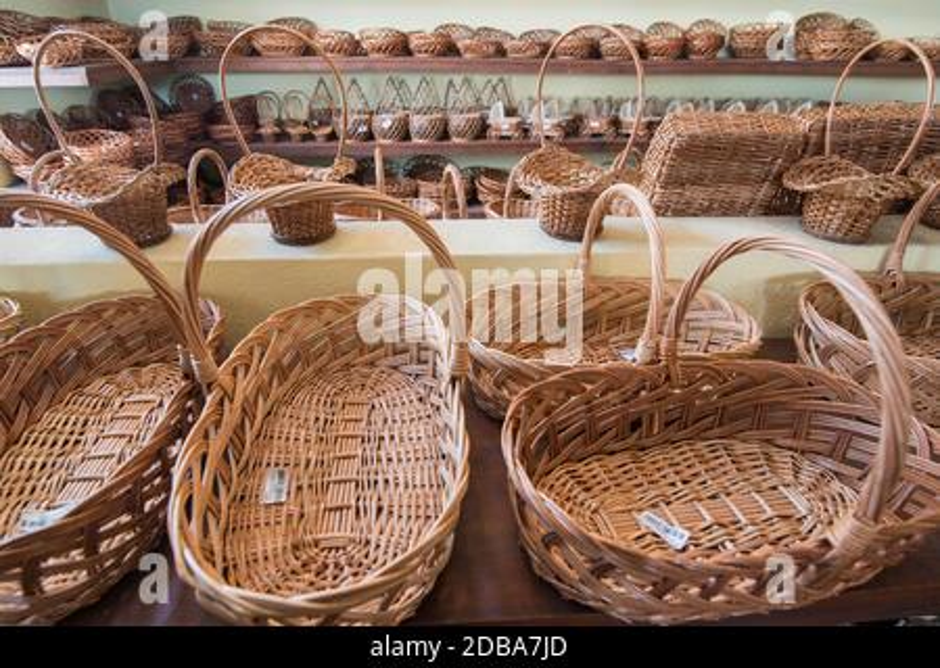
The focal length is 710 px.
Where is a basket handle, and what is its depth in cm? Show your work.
Position in the image: (878, 353)
Endpoints: (740, 241), (899, 474)
Apparent size = sqrt((899 - 740)^2 + (474 - 241)^2) = 282 px
Real size: about 24.8 cm
Depth = focal length * real size / apparent size = 710 * 24.8 / 282 = 62.4 cm
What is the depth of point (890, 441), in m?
0.607
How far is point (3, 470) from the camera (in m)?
0.879
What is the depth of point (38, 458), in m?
0.901
